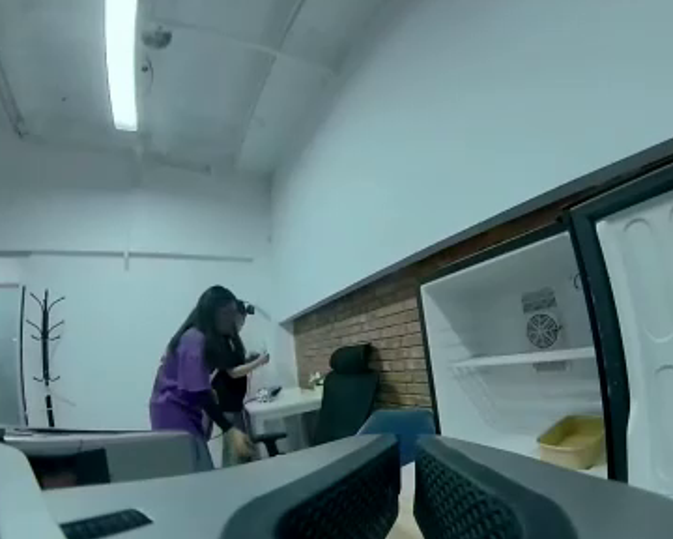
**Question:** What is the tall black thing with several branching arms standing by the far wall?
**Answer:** A coat rack

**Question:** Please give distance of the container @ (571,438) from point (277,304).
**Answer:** roughly 296 cm

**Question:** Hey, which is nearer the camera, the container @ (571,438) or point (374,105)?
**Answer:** the container @ (571,438)

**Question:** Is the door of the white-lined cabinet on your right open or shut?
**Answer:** It is open.

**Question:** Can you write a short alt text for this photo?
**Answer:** A robot gripper's view of an office with two people standing near a desk and a white-lined cabinet on the right.

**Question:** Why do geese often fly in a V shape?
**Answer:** Flying in a V lets each goose save energy by using the rising air from the bird ahead.

